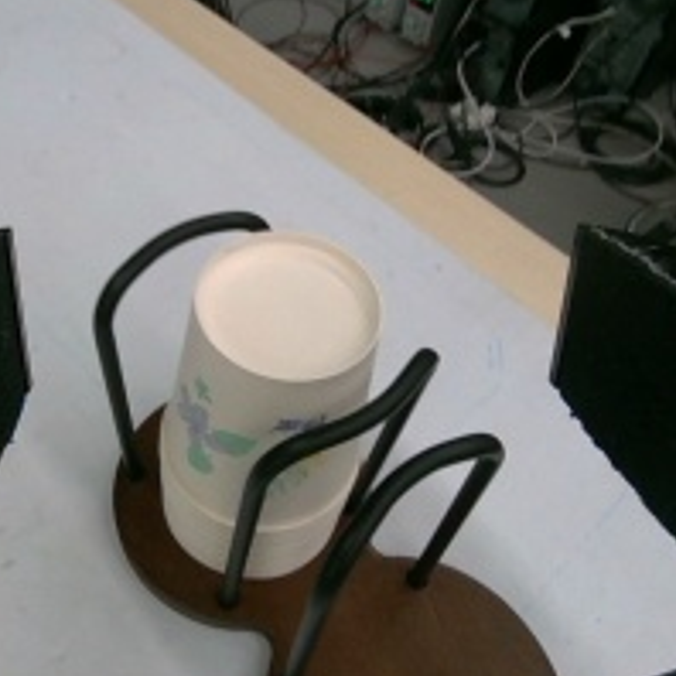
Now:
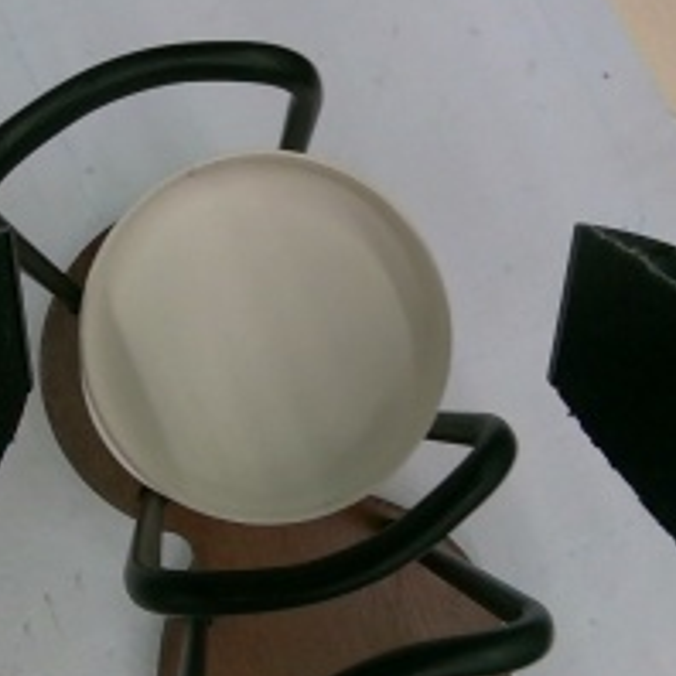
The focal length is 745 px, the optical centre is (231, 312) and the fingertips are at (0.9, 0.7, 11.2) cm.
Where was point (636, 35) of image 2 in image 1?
[448, 249]
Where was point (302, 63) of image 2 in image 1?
[256, 218]
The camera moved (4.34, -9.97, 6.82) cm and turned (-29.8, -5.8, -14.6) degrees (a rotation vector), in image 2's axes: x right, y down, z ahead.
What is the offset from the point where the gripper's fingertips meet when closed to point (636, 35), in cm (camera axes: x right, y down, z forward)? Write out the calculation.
In image 1: (448, 249)
Lens distortion: small
Corrected for the turn = (448, 249) rotated by (29.8, 5.8, 14.6) degrees = (652, -121)
Disparity in y = -121 - 35 = -156 px
Pixels from centre = -121 - 312 = -433 px
Depth = (focal length * move down - pixels from centre * move ahead) / disparity = (745 * (-9.97) - (-433) * 6.82) / (-156) = (-7427.65 - (-2953.06)) / (-156) = -4474.59 / (-156) = 28.7 cm
Right of the camera ≈ 15.8 cm
Down from the camera ≈ -10.8 cm
From the fingertips = (right, down, depth) - fingertips = (15.8, -10.8, 28.7) - (0.9, 0.7, 11.2) = (14.9, -11.5, 17.5) cm
Is that point where the fingertips would close? no
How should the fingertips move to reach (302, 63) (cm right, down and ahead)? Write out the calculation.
In image 1: (256, 218)
Lens distortion: small
Corrected for the turn = (256, 218) rotated by (29.8, 5.8, 14.6) degrees = (435, -224)
Disparity in y = -224 - 63 = -287 px
Pixels from centre = -224 - 312 = -536 px
Depth = (focal length * move down - pixels from centre * move ahead) / disparity = (745 * (-9.97) - (-536) * 6.82) / (-287) = (-7427.65 - (-3655.52)) / (-287) = -3772.13 / (-287) = 13.1 cm
Right of the camera = (x - centre x) * depth / focal length = (302 - 231) * 13.1 / 745 = 1.2 cm
Down from the camera = (y - centre y) * depth / focal length = (63 - 312) * 13.1 / 745 = -4.4 cm
From the fingertips = (right, down, depth) - fingertips = (1.2, -4.4, 13.1) - (0.9, 0.7, 11.2) = (0.3, -5.1, 1.9) cm
Is that point where the fingertips would close? no
